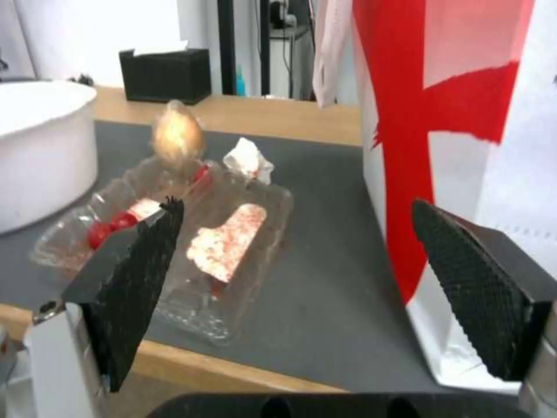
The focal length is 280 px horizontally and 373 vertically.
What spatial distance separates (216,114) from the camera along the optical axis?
27.09 inches

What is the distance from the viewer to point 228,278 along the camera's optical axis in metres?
0.277

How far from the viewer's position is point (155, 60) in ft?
2.349

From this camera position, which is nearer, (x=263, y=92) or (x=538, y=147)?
(x=538, y=147)

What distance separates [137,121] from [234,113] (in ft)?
0.729

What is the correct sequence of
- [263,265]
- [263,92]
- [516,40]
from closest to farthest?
[516,40] → [263,265] → [263,92]

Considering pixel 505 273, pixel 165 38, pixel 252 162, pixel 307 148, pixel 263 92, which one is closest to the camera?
pixel 505 273

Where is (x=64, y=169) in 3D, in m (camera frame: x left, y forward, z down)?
(0.267, 0.350, -0.033)

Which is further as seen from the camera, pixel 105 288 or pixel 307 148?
pixel 307 148

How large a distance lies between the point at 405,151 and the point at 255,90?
1.332 metres

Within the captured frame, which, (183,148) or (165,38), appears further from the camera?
(165,38)

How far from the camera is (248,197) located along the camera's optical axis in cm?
38.4

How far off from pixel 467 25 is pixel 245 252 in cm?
23.6

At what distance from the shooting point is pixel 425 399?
0.162 ft

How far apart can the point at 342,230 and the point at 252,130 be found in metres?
0.331

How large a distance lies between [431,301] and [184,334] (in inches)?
7.54

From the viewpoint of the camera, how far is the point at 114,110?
70.9 cm

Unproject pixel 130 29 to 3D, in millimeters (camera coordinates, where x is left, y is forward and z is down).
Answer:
(436, 831, -392)

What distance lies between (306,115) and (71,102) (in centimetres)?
46.6

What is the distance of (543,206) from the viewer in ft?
0.489

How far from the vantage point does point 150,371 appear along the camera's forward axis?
228 mm

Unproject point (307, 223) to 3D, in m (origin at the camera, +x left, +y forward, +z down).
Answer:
(-0.036, 0.344, 0.016)

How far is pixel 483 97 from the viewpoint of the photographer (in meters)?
0.145
